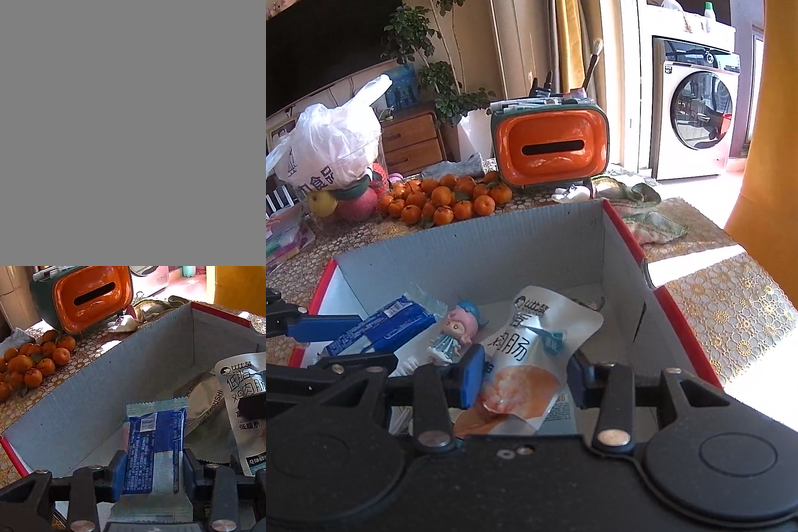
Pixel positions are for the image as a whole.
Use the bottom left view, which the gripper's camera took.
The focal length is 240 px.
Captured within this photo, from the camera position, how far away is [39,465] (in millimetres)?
234

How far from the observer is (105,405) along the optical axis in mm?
269

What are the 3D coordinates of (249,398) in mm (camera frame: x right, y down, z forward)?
(77, -1, 146)

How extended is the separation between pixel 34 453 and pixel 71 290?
32.4 centimetres

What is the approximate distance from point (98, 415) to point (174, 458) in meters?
0.14

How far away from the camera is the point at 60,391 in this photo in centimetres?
21.9

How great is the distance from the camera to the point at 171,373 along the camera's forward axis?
0.33 metres

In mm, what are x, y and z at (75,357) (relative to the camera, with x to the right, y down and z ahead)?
(-108, -77, 443)

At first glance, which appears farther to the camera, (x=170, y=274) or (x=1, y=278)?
(x=170, y=274)

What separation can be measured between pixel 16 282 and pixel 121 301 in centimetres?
115.6

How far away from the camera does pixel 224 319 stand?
269mm

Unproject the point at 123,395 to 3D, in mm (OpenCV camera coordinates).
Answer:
(-11, -5, 283)

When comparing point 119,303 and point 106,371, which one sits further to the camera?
point 119,303

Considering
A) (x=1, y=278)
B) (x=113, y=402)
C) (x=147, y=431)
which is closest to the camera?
(x=147, y=431)

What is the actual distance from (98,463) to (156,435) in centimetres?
14.2

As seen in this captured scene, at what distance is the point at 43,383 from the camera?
407 mm

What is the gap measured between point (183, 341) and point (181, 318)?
0.04 m

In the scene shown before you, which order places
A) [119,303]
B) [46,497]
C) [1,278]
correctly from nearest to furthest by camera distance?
1. [46,497]
2. [119,303]
3. [1,278]

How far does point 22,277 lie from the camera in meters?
1.26

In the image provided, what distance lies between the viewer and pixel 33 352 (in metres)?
0.43

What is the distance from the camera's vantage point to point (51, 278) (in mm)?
400

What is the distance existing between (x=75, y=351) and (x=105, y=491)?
401 mm
